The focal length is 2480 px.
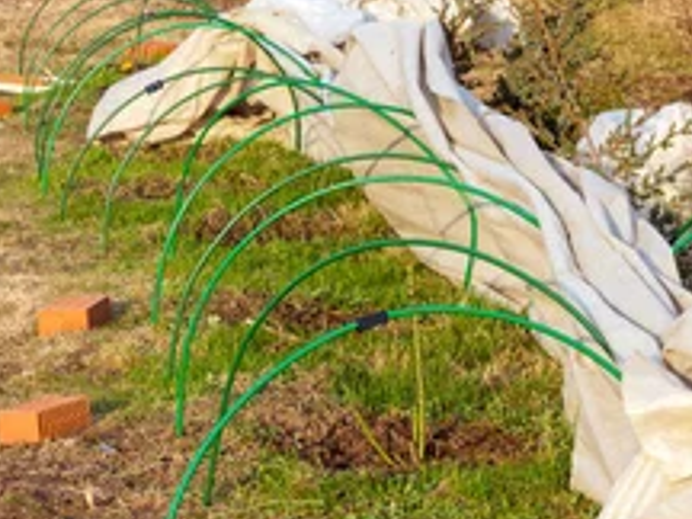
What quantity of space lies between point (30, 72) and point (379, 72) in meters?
5.58

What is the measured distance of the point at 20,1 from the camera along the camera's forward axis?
17.0 metres

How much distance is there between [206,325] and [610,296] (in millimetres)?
2079

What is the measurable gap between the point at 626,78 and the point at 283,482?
12.7 feet

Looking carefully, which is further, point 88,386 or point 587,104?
point 587,104

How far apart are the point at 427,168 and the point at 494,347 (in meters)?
0.99

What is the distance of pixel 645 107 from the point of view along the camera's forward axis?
935cm

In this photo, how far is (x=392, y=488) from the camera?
611 centimetres

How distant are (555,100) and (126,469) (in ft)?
8.30

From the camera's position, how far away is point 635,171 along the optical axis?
7.62 m

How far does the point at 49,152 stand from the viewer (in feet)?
34.0

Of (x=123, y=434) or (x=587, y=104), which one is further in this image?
(x=587, y=104)

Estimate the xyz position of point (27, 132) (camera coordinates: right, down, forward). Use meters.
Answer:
(-1.55, -0.62, 12.03)

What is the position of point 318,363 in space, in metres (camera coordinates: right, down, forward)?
(-0.08, 0.30, 7.26)

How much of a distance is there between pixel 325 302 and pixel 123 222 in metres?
1.75

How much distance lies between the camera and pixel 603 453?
19.0ft

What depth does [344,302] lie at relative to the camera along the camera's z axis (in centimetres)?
811

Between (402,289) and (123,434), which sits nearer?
(123,434)

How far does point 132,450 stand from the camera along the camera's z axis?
258 inches

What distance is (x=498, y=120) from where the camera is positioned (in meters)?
7.40

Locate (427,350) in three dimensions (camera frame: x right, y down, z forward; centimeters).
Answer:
(24, 27, 737)
